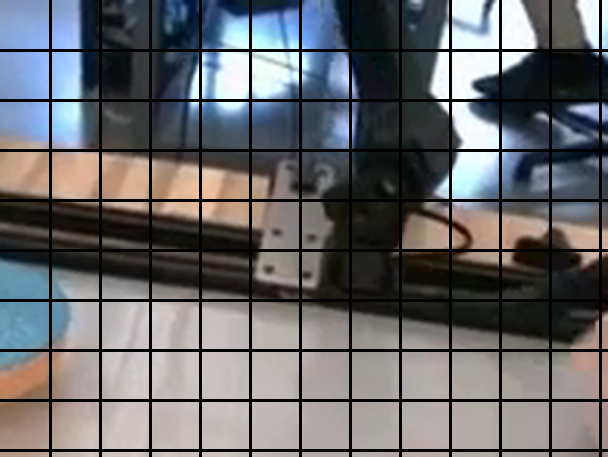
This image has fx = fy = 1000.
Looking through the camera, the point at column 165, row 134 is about 2.75 metres away.
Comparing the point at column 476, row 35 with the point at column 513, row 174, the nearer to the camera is the point at column 513, row 174.
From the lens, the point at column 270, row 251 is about 0.83 metres away.
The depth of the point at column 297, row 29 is 3.35 metres.
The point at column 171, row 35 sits 2.98 metres from the camera.
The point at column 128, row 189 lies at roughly 0.91 metres from the camera.
